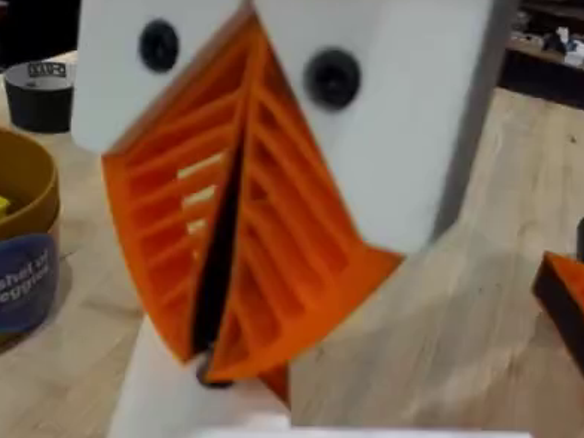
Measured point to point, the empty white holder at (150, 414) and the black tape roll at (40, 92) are 52.6 cm apart.
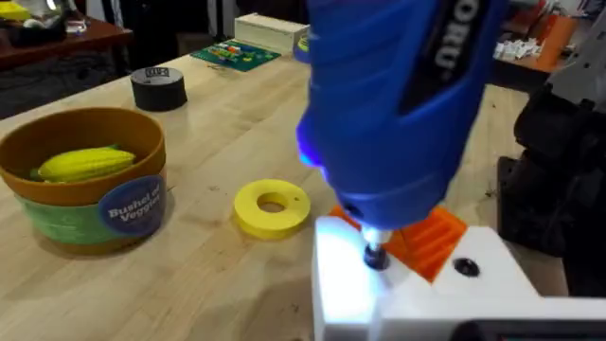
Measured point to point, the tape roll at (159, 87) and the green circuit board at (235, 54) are 33.7 cm apart.
